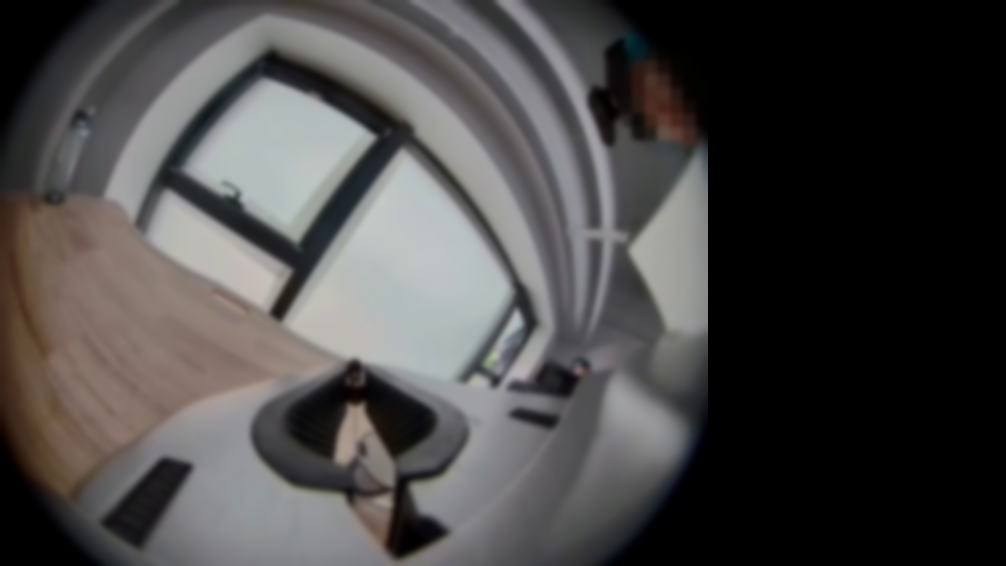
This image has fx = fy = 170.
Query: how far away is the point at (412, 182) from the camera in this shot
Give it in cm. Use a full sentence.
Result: Seen from the camera, the point at (412, 182) lies at a depth of 84.9 cm.
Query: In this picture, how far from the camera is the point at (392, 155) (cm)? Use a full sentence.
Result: In camera coordinates, the point at (392, 155) has a depth of 69.0 cm.
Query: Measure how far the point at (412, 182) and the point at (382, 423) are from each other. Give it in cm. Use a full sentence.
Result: A straight line from the point at (412, 182) to the point at (382, 423) would be 106.3 cm long.
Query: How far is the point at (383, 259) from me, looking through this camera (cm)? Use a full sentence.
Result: The distance between the camera and the point at (383, 259) comes out to 91.1 cm.
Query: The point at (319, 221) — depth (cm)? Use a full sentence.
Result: The photo places the point at (319, 221) at a depth of 70.4 cm.
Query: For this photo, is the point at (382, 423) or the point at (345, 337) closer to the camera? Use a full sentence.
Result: In the depth comparison of the point at (382, 423) and the point at (345, 337), the closer one is the point at (382, 423).
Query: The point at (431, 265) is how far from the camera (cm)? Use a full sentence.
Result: The range from the camera to the point at (431, 265) is 98.9 cm.
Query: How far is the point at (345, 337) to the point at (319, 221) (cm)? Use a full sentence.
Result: The distance separating the point at (345, 337) and the point at (319, 221) is roughly 66.4 cm.
